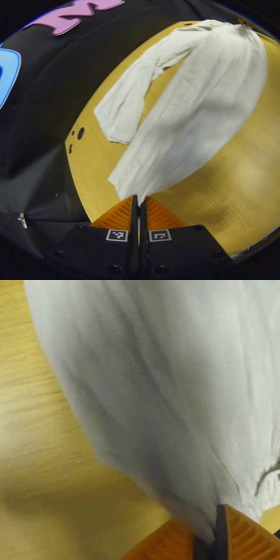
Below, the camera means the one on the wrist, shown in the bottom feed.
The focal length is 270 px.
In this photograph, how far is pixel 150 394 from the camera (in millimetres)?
153

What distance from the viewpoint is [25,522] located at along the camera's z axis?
13.9 centimetres

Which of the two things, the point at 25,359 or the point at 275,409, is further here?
the point at 275,409

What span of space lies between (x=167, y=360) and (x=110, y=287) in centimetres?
6.3

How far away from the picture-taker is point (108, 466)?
15.6 cm

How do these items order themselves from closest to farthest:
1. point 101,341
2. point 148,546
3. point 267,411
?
point 148,546 → point 101,341 → point 267,411

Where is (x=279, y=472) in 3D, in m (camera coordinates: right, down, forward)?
(0.116, 0.055, 0.195)

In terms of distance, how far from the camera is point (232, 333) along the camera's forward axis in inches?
6.76

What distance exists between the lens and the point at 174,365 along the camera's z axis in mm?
158

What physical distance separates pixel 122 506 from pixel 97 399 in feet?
0.256

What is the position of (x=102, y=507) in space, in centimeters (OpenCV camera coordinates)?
(-2.6, 6.3, 15.6)

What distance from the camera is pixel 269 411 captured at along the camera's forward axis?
0.189m

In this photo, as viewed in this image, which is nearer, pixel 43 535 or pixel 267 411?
pixel 43 535

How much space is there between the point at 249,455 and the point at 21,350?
0.581ft

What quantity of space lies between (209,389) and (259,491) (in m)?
0.105

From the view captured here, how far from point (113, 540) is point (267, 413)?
0.523 ft

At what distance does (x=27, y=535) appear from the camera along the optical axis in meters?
0.139

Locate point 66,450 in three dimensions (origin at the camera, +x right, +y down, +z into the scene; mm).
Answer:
(-43, 20, 147)

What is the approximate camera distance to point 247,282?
17.8 cm

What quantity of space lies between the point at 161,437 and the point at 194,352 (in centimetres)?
6.7

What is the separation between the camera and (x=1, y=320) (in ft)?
0.413

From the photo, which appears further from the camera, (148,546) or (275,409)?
(275,409)

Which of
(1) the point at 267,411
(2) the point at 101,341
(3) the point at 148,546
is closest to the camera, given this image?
(3) the point at 148,546
